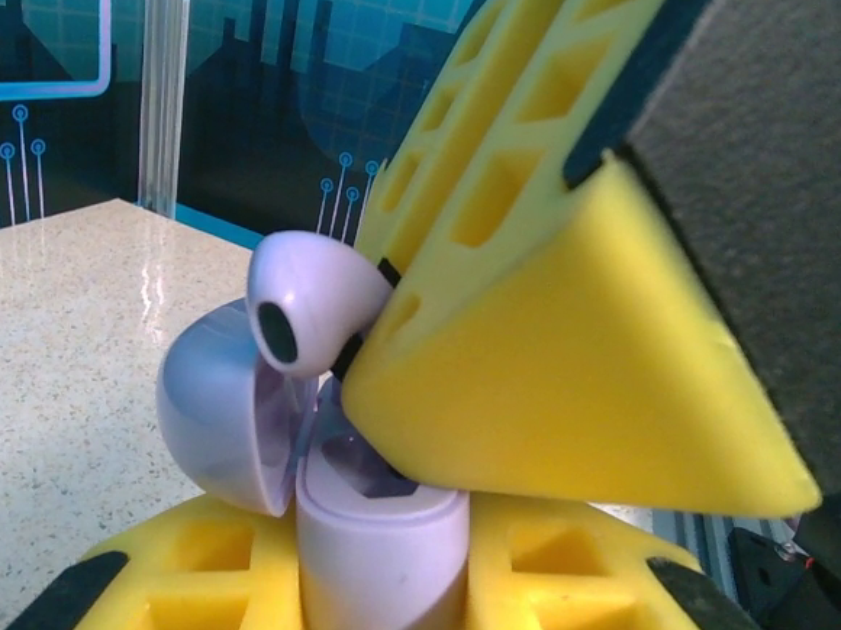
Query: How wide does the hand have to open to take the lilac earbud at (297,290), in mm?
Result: That'd be about 14 millimeters.
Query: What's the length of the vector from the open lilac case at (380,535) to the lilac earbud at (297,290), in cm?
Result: I get 2.8 centimeters.
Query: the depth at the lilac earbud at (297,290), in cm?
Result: That's 5.8 centimeters.
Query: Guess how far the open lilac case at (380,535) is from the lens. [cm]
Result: 6.0 centimeters, roughly.
